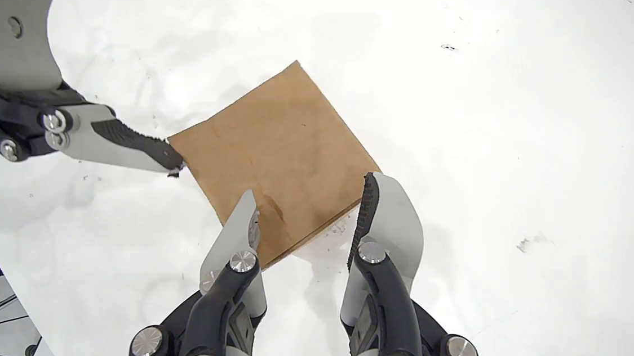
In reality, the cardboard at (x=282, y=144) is 2.9 inches wide.
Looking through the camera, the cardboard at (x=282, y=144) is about 5.1 inches away.
